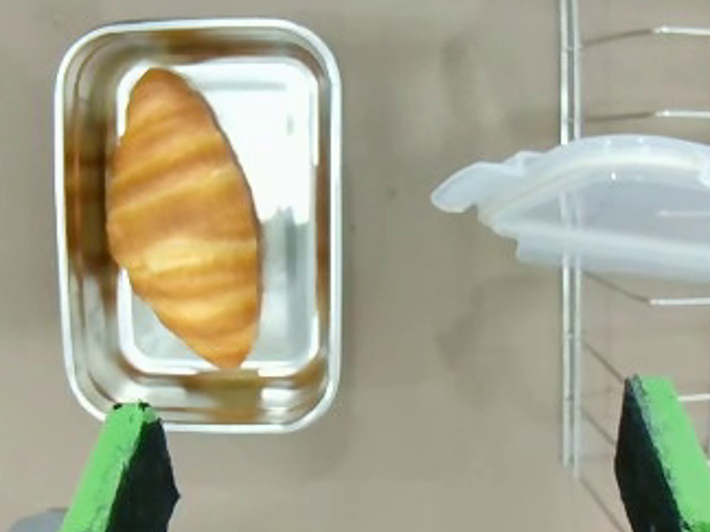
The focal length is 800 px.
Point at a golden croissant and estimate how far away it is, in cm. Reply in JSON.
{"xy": [182, 215], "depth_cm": 34.9}
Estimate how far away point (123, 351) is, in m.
0.401
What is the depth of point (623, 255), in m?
0.398
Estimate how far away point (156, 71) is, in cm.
36.7
